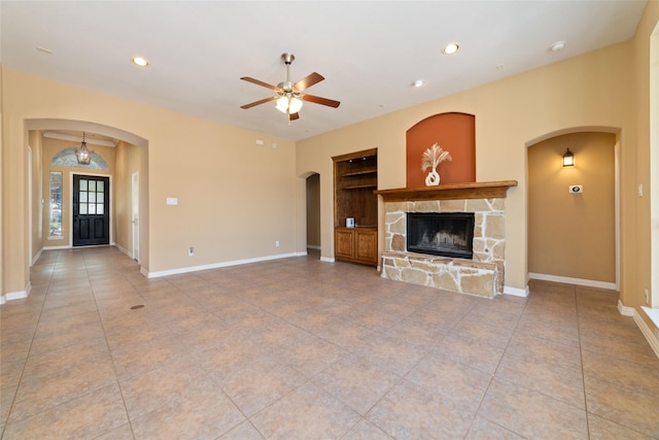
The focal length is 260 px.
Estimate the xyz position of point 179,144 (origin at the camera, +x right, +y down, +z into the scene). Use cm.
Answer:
(-304, -153, 535)

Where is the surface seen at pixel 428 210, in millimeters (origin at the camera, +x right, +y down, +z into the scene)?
(1782, -166, 4727)

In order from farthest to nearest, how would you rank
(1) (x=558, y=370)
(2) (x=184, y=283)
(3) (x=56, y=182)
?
(3) (x=56, y=182) → (2) (x=184, y=283) → (1) (x=558, y=370)

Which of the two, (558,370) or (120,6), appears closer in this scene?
(558,370)

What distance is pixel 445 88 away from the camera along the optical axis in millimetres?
4273

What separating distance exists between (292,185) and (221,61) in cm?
411

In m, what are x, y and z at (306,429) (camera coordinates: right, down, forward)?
(-0.13, 1.20, 1.51)

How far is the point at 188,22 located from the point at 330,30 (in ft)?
4.87

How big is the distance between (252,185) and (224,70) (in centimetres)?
317

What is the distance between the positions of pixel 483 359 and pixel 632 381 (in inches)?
37.8

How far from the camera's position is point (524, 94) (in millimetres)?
3803

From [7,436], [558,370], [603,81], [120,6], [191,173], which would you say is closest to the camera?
[7,436]

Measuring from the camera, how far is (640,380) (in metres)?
1.93

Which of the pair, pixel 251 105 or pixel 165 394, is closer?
pixel 165 394

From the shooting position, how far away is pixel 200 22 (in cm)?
276

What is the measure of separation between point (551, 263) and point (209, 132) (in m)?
7.16

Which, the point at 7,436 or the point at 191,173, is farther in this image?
the point at 191,173

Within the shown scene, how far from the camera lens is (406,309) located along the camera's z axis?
3.34 meters

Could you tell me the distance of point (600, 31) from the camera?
9.67 ft

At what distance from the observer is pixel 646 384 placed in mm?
1886

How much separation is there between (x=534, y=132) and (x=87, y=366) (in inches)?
224

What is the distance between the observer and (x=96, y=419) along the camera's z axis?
159 centimetres

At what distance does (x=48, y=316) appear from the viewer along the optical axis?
3146mm
